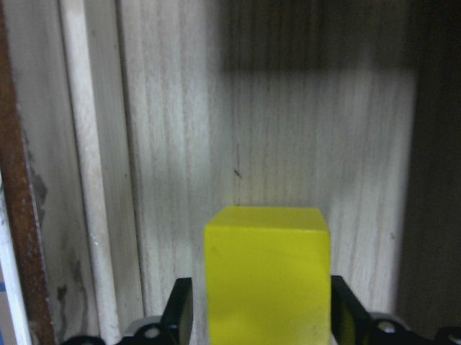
Tool tip up/down in camera frame to the yellow block	up
range to the yellow block (centimetres)	14
